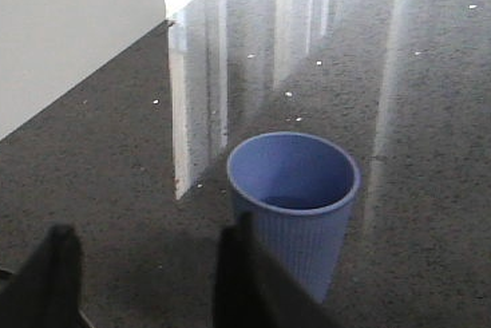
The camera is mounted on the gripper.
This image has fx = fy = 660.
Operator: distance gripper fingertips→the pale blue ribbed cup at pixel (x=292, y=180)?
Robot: About 14.0 in from the pale blue ribbed cup at pixel (x=292, y=180).
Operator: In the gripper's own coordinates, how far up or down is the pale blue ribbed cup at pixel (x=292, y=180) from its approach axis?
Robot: The up/down move of the end effector in its own frame that lines it up with the pale blue ribbed cup at pixel (x=292, y=180) is 5.9 in down.
